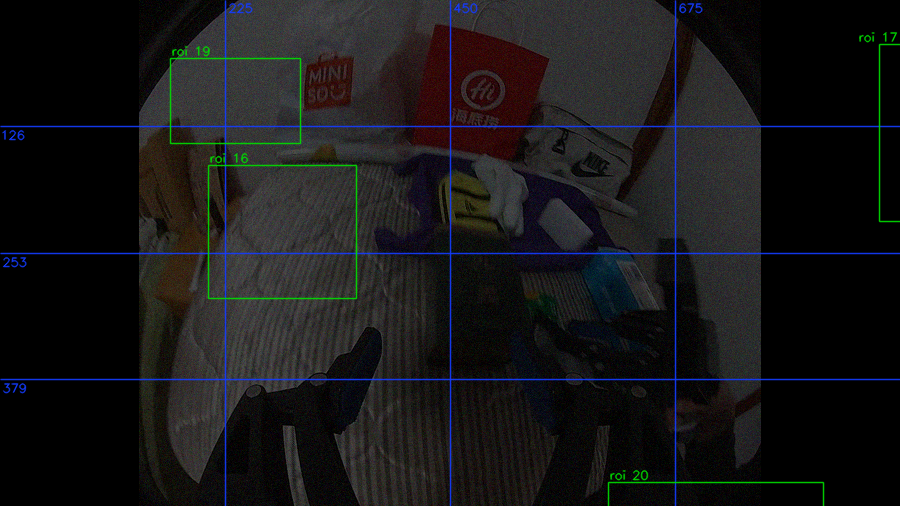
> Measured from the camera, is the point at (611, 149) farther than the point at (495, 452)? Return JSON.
{"result": true}
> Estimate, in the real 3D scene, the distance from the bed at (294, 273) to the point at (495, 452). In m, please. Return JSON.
{"result_m": 0.268}
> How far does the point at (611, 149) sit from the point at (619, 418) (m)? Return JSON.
{"result_m": 0.644}
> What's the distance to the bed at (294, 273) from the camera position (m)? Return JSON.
{"result_m": 0.223}
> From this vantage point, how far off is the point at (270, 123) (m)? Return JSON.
{"result_m": 0.387}
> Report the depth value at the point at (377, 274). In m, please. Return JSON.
{"result_m": 0.248}
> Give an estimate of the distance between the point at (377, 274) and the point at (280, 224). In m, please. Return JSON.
{"result_m": 0.161}
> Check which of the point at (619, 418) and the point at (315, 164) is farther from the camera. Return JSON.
{"result": "point at (315, 164)"}
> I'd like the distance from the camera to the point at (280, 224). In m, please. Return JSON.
{"result_m": 0.258}
